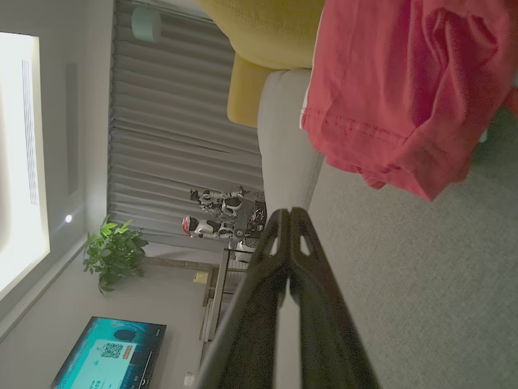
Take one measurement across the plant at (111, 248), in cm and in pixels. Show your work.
Real size ≈ 67.0 cm
Edge pixels: (101, 226), (125, 276)
Apparent size = √((125 - 101)² + (276 - 226)²) = 55 px
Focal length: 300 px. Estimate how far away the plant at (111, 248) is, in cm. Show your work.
Depth = focal length · real size / apparent size = 300 · 67.0 / 55 = 365.5 cm
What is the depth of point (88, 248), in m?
3.429
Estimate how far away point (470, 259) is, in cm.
16.3
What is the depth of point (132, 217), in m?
4.193
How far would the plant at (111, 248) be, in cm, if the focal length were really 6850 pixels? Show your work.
Depth = focal length · real size / apparent size = 6850 · 67.0 / 55 = 8344.5 cm
